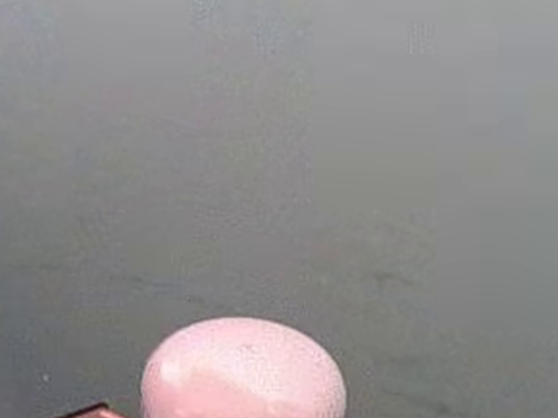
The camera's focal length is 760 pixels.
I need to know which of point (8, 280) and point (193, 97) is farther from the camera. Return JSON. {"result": "point (8, 280)"}
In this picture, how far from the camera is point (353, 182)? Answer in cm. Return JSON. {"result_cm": 39.2}
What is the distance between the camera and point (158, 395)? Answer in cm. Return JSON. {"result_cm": 11.6}
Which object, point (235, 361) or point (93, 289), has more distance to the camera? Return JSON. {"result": "point (93, 289)"}
